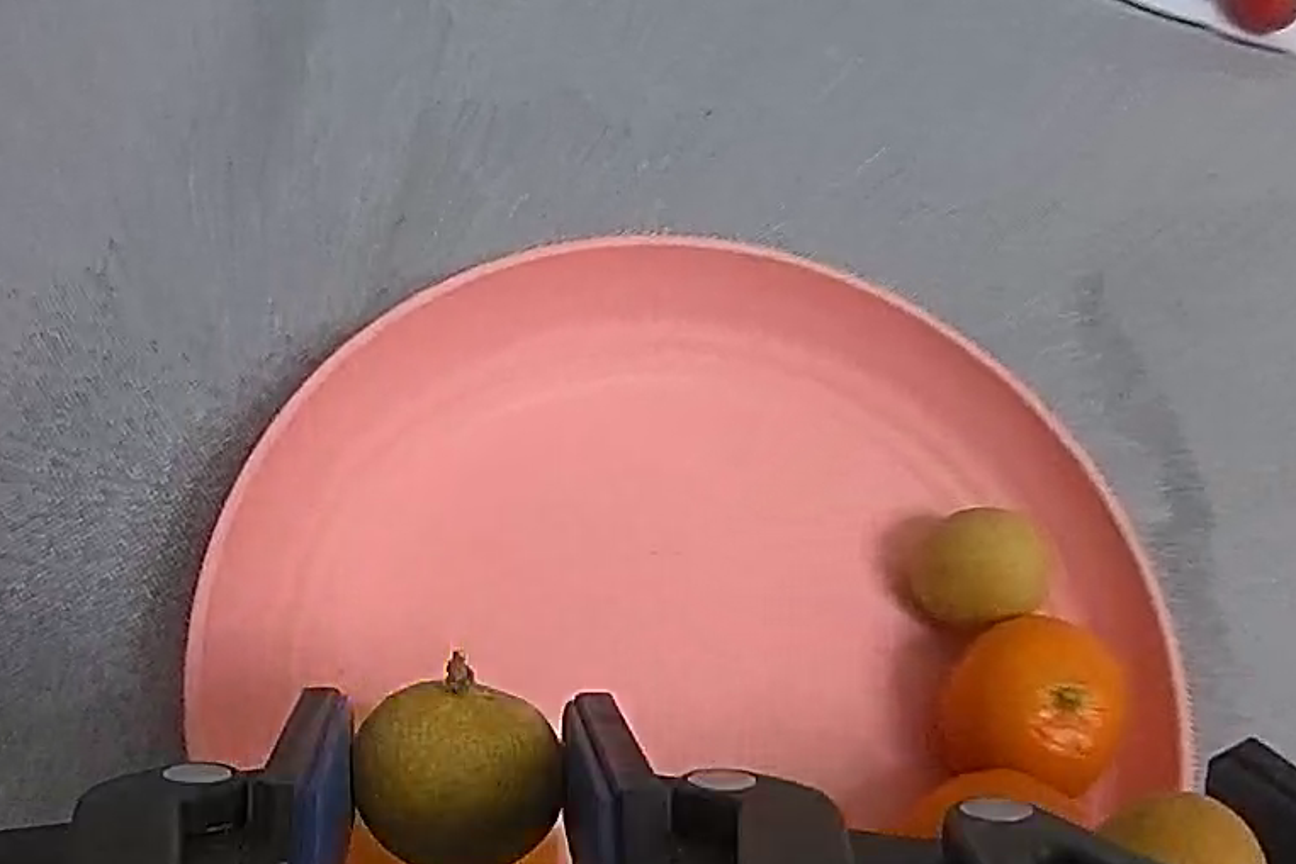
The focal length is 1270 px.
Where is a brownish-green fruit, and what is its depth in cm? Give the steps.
Location: (456, 763)
Opposite edges: (382, 700), (531, 849)
Size in pixels = sqrt((531 - 382)**2 + (849 - 700)**2) = 211 px
Physical size ~ 2.4 cm
Depth = focal length * physical size / size in pixels = 1270 * 2.4 / 211 = 14.4 cm
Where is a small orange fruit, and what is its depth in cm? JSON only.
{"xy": [1040, 701], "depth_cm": 22.0}
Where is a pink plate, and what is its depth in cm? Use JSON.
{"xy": [644, 471], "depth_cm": 26.2}
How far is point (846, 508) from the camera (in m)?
0.26
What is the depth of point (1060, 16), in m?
0.37
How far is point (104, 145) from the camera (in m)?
0.29
